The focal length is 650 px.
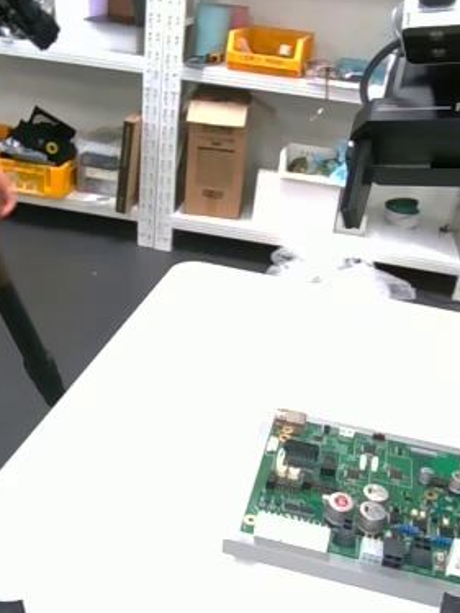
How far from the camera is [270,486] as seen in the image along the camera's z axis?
48.0 centimetres

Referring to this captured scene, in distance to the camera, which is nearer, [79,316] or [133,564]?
[133,564]

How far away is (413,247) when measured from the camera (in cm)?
270.4

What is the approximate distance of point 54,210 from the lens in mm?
3207

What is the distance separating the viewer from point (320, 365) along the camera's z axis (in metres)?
0.929

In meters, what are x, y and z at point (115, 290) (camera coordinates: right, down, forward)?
(-0.441, -0.062, 2.502)

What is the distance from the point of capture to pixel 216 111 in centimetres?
260.1

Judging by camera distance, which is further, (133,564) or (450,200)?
(450,200)

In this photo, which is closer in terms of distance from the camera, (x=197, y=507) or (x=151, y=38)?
(x=197, y=507)

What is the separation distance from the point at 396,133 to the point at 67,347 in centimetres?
181.2

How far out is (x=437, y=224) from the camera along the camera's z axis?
2907 millimetres

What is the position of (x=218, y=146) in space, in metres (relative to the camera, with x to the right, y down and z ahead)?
(-0.046, -0.657, 2.659)

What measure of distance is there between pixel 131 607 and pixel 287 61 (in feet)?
7.488

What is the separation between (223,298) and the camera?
42.98 inches

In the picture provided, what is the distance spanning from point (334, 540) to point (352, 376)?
485 millimetres

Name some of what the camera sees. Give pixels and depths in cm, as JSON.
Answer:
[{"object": "board", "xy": [370, 502], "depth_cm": 45.3}]

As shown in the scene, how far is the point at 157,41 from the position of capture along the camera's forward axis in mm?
2510

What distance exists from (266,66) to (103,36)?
706mm
